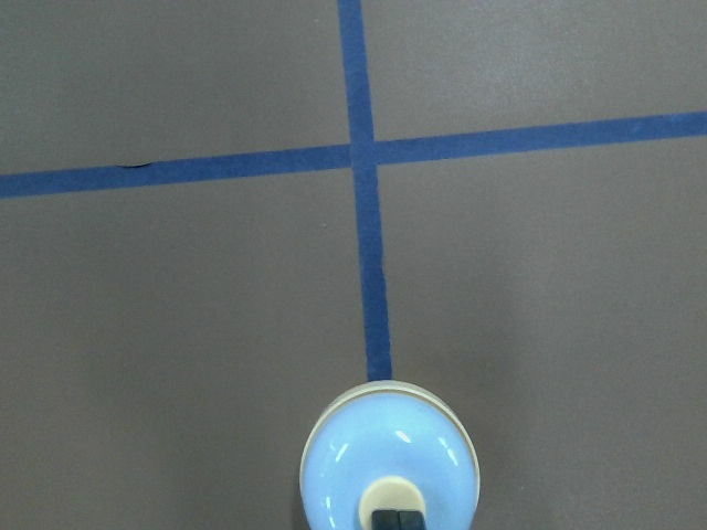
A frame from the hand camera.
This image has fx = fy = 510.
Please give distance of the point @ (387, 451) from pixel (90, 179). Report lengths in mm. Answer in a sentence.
Going straight from the point @ (387, 451) to pixel (90, 179) covers 165 mm.
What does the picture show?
A round, light blue domed object with a cream rim and knob sits on a grey-brown surface marked with crossing strips of blue tape.
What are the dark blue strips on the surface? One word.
Tape
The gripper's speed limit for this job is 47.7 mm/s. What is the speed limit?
47.7 mm/s
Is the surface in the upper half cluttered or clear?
It is clear apart from the strips stuck to it.
